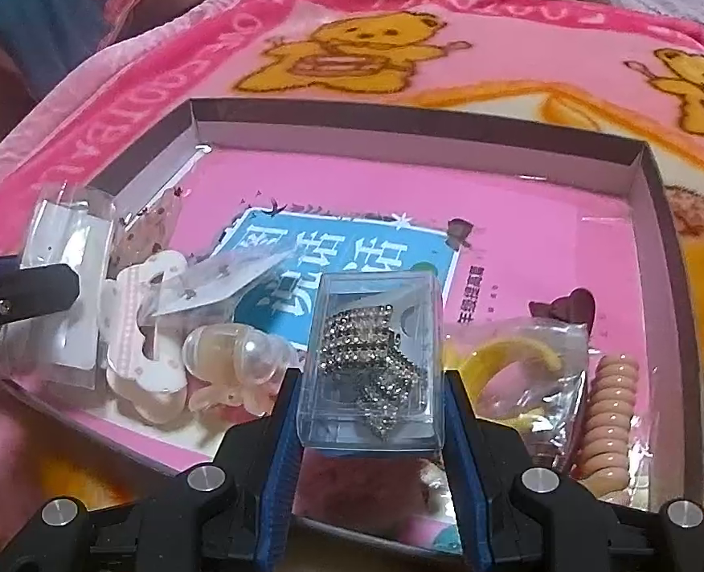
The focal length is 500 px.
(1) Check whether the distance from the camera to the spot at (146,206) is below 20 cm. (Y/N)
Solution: N
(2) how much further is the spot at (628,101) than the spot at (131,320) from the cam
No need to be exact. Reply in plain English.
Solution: The offset in depth of the spot at (628,101) relative to the spot at (131,320) is 15 cm.
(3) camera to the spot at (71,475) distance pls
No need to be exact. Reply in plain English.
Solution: In this image, the depth of the spot at (71,475) is roughly 17 cm.
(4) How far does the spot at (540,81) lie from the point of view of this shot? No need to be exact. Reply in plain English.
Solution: Looking through the camera, the spot at (540,81) is about 36 cm away.
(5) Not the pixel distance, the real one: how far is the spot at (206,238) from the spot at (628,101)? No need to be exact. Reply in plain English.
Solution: Measured in 3D, the distance from the spot at (206,238) to the spot at (628,101) is 34 cm.
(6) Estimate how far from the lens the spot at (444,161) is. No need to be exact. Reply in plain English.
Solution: The camera is separated from the spot at (444,161) by 28 cm.
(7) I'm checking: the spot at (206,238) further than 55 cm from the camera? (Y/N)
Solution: N
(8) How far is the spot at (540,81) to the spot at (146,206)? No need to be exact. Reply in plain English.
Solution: The 3D distance between the spot at (540,81) and the spot at (146,206) comes to 32 cm.
